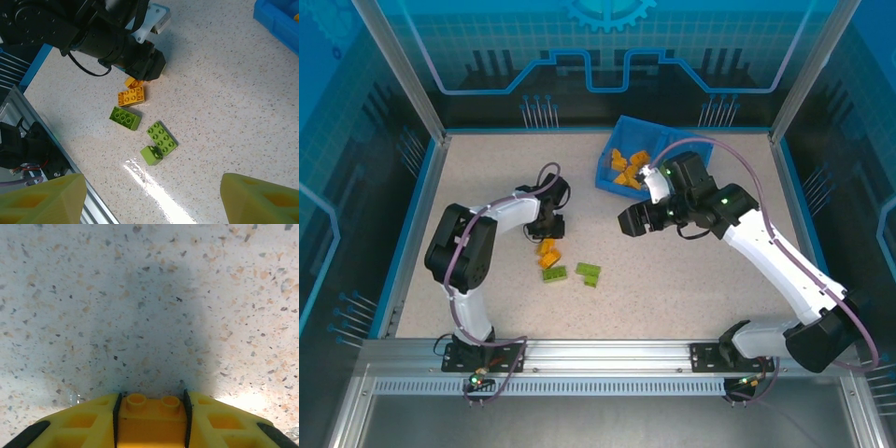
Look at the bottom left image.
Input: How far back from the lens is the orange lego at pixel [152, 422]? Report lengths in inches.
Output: about 3.0 inches
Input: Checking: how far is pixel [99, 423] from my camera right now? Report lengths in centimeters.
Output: about 6.3 centimeters
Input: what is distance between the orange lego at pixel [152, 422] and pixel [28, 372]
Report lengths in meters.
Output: about 0.068 meters
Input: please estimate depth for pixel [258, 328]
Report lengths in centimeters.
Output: about 8.3 centimeters
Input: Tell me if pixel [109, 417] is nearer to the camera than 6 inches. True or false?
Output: true
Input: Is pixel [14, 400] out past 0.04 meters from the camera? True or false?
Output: true
